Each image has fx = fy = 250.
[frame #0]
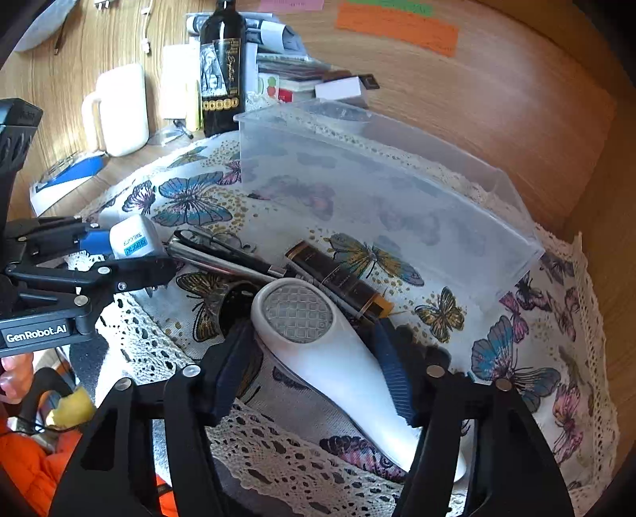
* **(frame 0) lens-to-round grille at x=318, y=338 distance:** 10 centimeters
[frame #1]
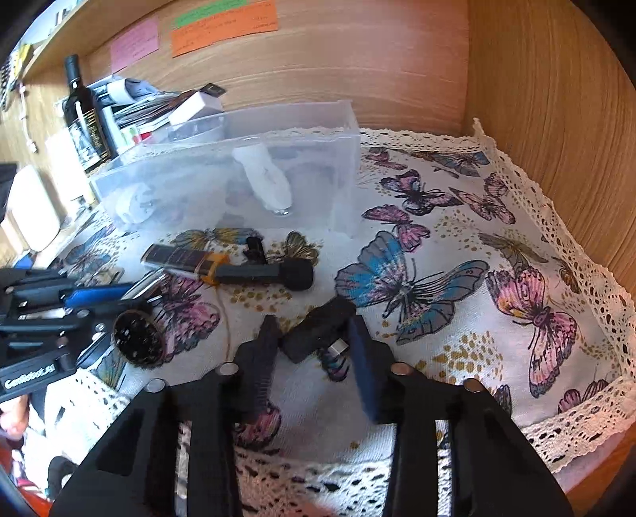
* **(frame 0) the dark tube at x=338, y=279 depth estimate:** 16 centimeters
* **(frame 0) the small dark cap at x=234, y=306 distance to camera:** 14 centimeters
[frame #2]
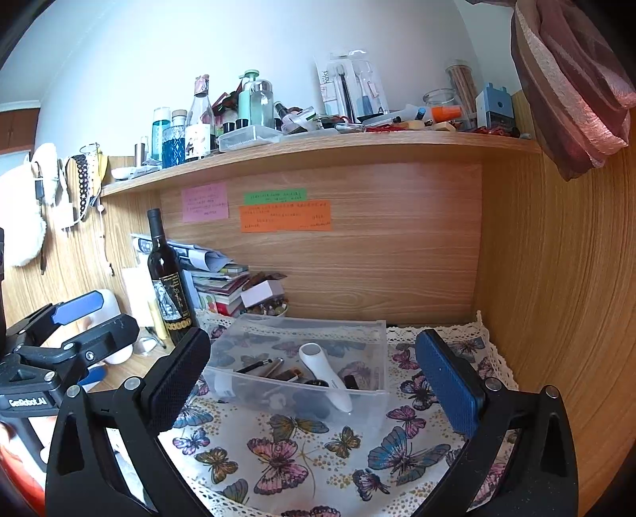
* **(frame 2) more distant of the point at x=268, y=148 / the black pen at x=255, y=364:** the black pen at x=255, y=364
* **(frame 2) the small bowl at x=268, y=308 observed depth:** 51 centimeters
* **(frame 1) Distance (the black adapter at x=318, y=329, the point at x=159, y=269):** 12 centimeters
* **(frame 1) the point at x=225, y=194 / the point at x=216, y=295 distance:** 8 centimeters
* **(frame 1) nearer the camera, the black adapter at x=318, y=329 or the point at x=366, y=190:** the black adapter at x=318, y=329
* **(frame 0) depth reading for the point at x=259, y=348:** 12 centimeters
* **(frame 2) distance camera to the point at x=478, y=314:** 37 centimeters
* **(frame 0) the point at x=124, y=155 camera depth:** 28 centimeters
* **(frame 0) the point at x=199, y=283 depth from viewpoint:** 15 centimeters
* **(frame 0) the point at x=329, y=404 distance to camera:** 11 centimeters
